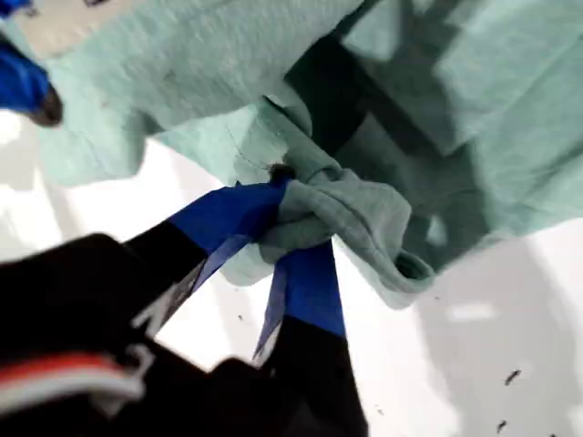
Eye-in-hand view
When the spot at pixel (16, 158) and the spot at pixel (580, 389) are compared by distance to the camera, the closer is the spot at pixel (580, 389).
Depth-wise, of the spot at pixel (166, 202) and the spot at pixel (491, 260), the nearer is the spot at pixel (491, 260).
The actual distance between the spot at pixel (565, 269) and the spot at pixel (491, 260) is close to 2.9 cm.
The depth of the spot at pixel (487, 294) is 21.8 cm.
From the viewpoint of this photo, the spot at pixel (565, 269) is 19.6 cm away.
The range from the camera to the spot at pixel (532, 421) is 23.2 cm.
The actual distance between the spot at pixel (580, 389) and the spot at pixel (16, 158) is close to 40.5 cm.
